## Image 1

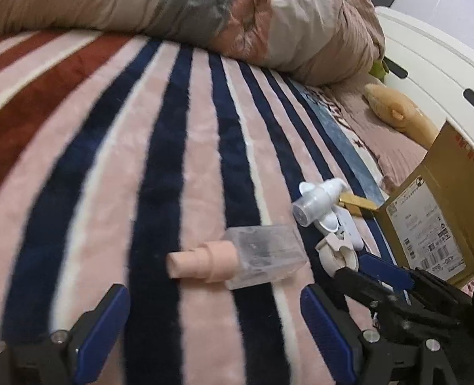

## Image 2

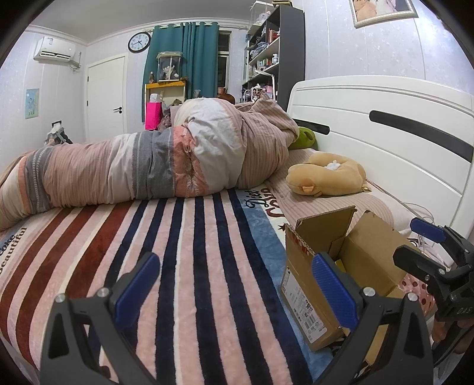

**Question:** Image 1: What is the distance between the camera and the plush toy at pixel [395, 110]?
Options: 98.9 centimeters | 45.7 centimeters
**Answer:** 45.7 centimeters

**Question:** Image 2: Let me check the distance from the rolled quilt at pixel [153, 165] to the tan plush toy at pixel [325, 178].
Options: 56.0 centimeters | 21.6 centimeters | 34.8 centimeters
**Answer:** 56.0 centimeters

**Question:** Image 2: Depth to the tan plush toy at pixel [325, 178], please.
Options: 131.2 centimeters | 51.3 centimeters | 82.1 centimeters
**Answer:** 51.3 centimeters

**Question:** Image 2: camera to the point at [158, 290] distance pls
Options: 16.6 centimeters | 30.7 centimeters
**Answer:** 30.7 centimeters

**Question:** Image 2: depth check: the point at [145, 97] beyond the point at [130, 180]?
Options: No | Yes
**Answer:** Yes

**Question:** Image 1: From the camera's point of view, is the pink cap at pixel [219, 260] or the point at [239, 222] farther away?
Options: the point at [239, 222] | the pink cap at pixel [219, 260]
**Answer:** the point at [239, 222]

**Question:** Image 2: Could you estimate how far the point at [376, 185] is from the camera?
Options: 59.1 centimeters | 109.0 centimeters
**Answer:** 59.1 centimeters

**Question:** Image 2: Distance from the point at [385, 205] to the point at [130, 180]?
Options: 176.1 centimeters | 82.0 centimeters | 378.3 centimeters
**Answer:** 82.0 centimeters

